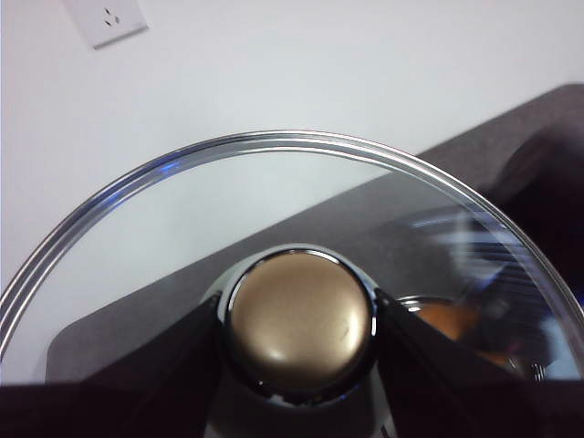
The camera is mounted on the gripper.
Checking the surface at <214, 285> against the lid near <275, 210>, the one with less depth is the surface at <214, 285>.
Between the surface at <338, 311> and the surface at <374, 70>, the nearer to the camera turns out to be the surface at <338, 311>.
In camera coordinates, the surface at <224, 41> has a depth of 67.1 cm.
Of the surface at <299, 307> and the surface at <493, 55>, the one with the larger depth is the surface at <493, 55>.
